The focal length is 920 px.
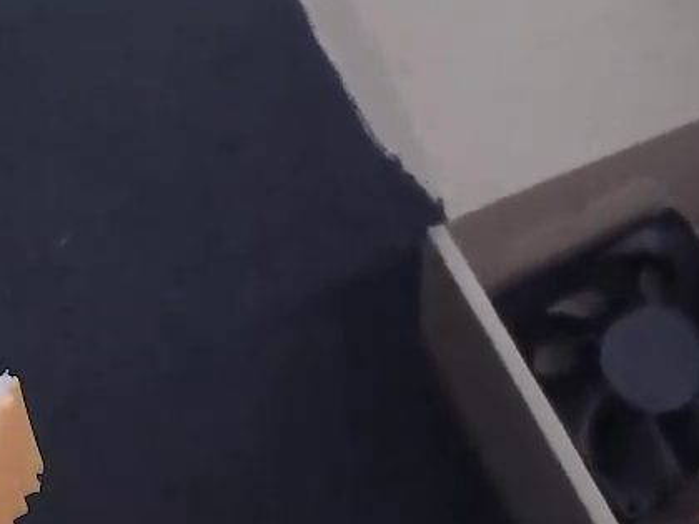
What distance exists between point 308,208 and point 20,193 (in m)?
0.14

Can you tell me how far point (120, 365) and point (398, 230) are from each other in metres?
0.13

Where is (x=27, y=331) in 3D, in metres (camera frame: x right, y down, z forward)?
(-0.135, 0.029, 0.363)

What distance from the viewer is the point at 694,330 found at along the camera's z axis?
31.8 cm

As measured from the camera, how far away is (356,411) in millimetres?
343

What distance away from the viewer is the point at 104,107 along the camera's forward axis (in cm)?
42.2

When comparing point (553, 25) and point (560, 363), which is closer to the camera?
point (553, 25)

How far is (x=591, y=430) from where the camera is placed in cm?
31.0

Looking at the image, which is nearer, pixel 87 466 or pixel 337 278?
pixel 87 466

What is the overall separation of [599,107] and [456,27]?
2.17 inches

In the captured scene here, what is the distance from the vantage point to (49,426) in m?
0.34

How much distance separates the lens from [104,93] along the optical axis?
1.399ft

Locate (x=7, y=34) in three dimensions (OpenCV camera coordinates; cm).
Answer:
(-18.7, -12.3, 45.2)

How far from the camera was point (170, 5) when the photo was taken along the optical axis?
1.495ft

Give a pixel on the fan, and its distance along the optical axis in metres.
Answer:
(648, 356), 0.313 metres

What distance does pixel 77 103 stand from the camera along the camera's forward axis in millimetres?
424

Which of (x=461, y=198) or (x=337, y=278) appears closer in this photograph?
(x=461, y=198)

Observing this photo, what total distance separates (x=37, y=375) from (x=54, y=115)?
13.6cm
